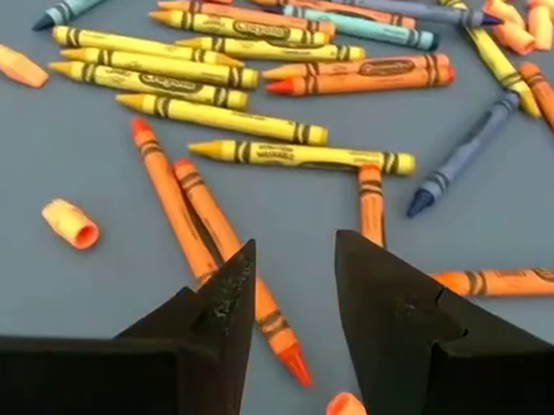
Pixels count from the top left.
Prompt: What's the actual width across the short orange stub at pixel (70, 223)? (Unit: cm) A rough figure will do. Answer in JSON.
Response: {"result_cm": 1}

